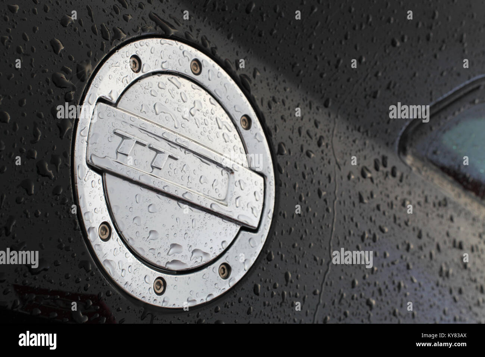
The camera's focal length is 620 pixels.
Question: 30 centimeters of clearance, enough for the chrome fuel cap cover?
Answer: yes

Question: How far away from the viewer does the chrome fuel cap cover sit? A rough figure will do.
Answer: 39 centimeters

